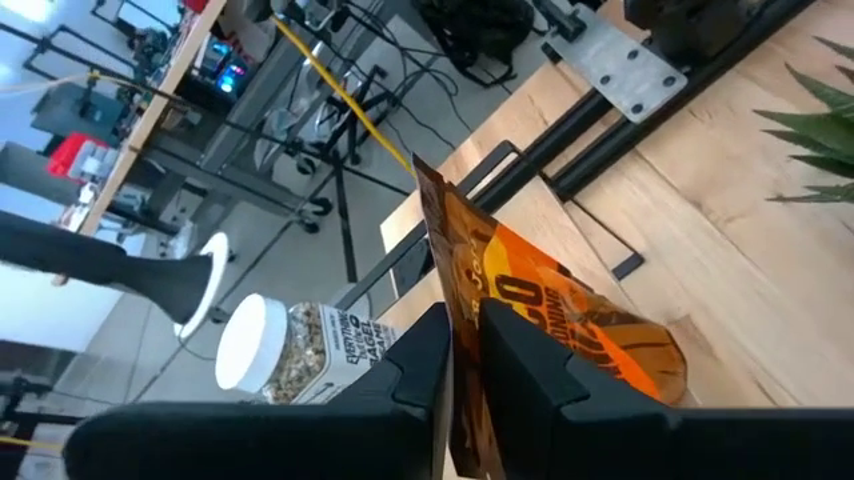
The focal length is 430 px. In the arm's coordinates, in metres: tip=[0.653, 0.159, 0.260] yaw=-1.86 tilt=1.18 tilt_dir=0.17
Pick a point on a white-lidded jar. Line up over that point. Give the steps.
White-lidded jar: at (260, 350)
Where the gripper would land: (762, 451)
Offset right in the image ≈ -0.112 m
Offset up in the image ≈ 0.023 m
Image right, in the arm's axes = (cos(yaw), sin(yaw)) = (cos(-1.86), sin(-1.86)) = (-0.285, -0.958)
Image up, in the arm's axes = (-sin(yaw), cos(yaw)) = (0.958, -0.285)
Move = offset right × image right + offset up × image up = -0.112 × (-0.285, -0.958) + 0.023 × (0.958, -0.285) = (0.054, 0.101) m
New position = tip + move = (0.653, 0.159) + (0.054, 0.101) = (0.707, 0.260) m
Distance to move = √(0.054² + 0.101²) = 0.115 m
Lined up to begin with (within 0.02 m)? 0.115 ≥ 0.02, so no
